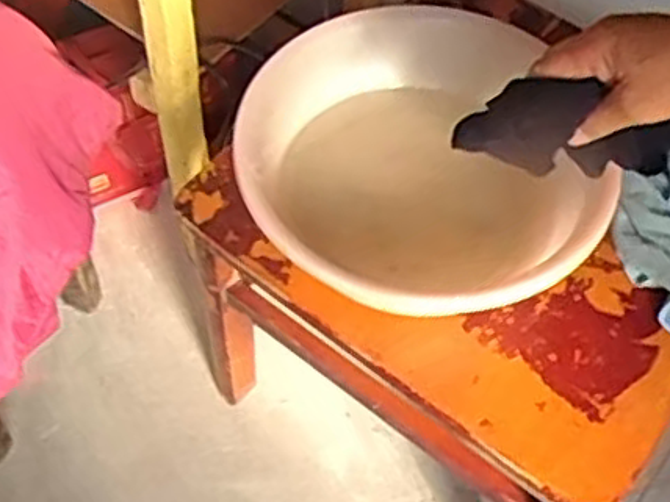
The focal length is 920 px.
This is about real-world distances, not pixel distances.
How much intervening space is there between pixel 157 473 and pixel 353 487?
224mm

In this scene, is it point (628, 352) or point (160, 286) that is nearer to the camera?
point (628, 352)

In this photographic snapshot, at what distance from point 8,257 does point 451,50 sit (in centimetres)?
39.8

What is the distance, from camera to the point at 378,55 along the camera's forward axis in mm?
764

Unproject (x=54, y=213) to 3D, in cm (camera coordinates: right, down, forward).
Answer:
(-21.9, -2.9, 71.5)

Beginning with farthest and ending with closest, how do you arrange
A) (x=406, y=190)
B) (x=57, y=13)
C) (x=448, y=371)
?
(x=57, y=13)
(x=406, y=190)
(x=448, y=371)

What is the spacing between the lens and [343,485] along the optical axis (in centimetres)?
104.5

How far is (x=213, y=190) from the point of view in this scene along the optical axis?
770mm

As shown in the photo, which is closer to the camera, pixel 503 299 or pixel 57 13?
pixel 503 299

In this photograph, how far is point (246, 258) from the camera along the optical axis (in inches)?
29.05

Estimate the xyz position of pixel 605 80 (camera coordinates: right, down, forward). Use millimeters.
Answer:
(164, -104, 566)

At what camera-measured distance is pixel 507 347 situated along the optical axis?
70.1cm

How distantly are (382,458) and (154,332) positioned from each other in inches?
12.91

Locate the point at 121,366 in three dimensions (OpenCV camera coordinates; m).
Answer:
(-0.264, 0.143, 1.129)

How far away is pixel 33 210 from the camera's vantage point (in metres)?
0.705

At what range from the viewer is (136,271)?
119.6 centimetres

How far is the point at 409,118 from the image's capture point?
794 mm

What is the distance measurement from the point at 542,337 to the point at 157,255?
0.642 meters

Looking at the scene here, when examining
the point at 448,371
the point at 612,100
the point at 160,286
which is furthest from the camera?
the point at 160,286

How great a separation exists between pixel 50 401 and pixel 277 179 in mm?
535

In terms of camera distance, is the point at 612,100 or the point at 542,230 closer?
the point at 612,100

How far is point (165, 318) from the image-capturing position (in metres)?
1.163

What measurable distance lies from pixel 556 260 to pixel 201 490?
56.4cm
